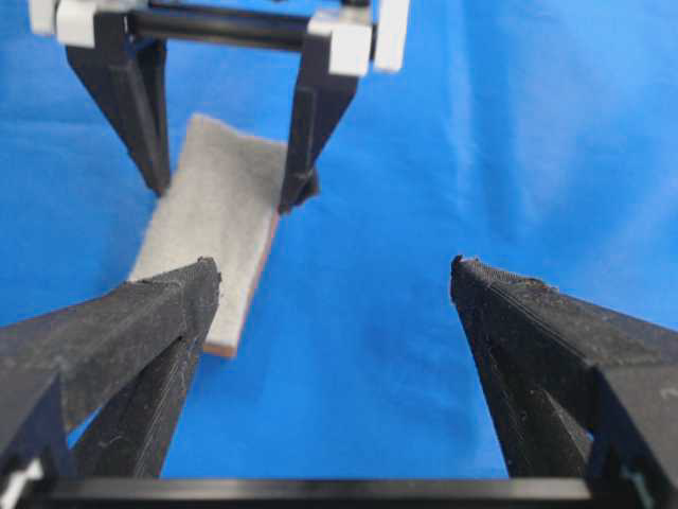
Hey, which is nearer the camera, the surface at [150, 27] or the surface at [644, 48]?
Answer: The surface at [150, 27].
